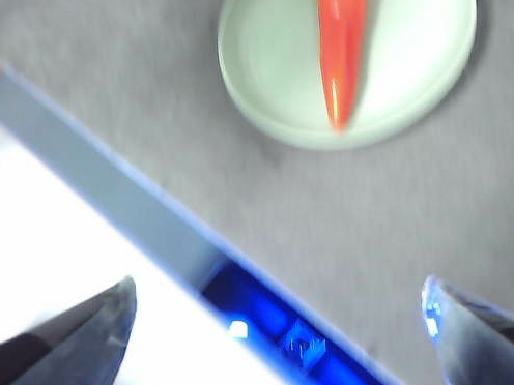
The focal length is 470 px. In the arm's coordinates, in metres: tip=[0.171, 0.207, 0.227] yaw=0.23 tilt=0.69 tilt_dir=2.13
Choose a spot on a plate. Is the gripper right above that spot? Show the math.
Plate: pixel (423, 10)
Where the gripper would land: (356, 315)
Offset right in the image ≈ 0.060 m
Offset up in the image ≈ 0.229 m
Image right, in the arm's axes = (cos(yaw), sin(yaw)) = (cos(0.23), sin(0.23)) = (0.974, 0.228)
Image up, in the arm's axes = (-sin(yaw), cos(yaw)) = (-0.228, 0.974)
Move = offset right · image right + offset up · image up = 0.060 · (0.974, 0.228) + 0.229 · (-0.228, 0.974) = (0.006, 0.237) m
New position = tip + move = (0.171, 0.207) + (0.006, 0.237) = (0.177, 0.444) m
Distance to move = √(0.006² + 0.237²) = 0.237 m
Lined up (within 0.02 m)? 0.237 ≥ 0.02, so no
